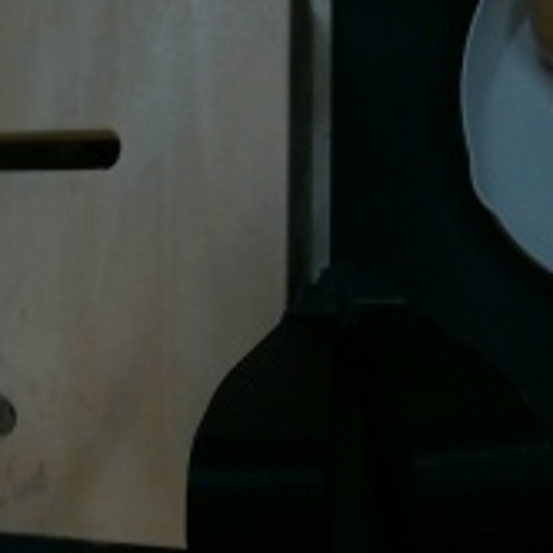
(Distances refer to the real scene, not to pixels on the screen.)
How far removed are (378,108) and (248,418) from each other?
185 millimetres

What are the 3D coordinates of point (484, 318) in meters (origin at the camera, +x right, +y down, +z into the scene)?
(0.092, 0.014, 0.227)

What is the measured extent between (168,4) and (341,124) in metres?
0.128

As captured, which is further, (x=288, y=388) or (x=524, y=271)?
(x=524, y=271)

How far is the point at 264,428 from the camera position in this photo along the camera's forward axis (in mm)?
79

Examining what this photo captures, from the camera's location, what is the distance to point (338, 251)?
0.244 m

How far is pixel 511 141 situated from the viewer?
224mm

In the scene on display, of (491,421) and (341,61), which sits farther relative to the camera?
(341,61)

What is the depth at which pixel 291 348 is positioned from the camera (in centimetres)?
10.0

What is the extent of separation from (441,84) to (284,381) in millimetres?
182

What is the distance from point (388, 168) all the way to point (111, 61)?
14.1 cm

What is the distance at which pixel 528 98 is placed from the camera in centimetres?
22.3

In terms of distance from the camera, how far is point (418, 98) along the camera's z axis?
23.8cm

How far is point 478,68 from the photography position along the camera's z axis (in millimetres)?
224

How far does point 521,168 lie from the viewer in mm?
222

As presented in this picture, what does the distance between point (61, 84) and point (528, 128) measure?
0.188 metres

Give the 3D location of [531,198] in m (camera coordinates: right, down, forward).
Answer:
(0.111, -0.026, 0.220)

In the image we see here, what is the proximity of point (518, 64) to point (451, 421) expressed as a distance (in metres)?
0.191

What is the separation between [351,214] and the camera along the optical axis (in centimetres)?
24.3

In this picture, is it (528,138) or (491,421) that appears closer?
(491,421)

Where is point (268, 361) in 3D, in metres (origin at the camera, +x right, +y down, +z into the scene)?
(-0.001, 0.011, 0.096)
